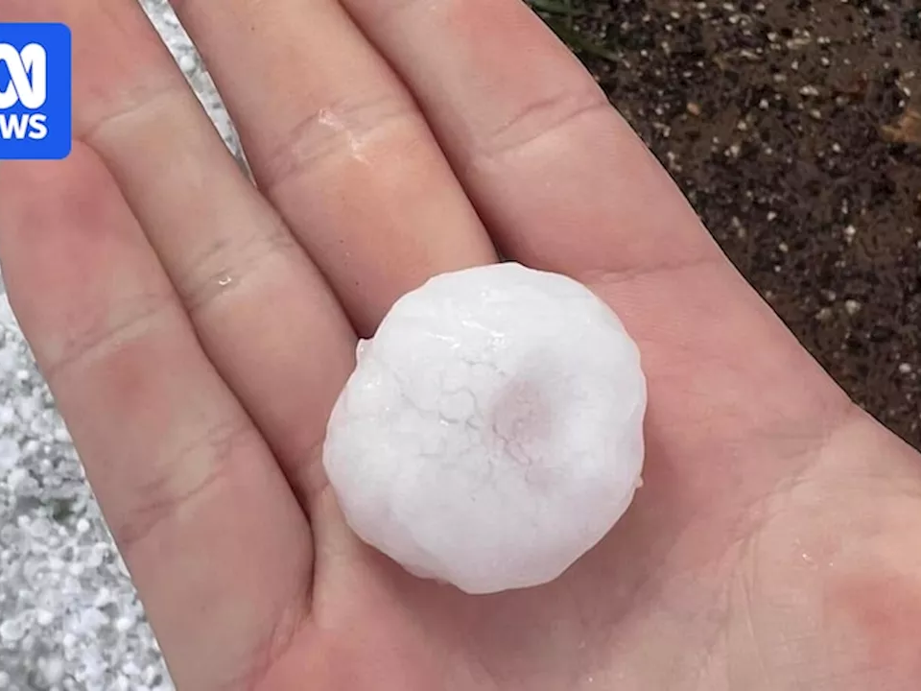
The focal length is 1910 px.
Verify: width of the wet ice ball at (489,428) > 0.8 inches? Yes.
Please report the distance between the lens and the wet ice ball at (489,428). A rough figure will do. 9 inches.
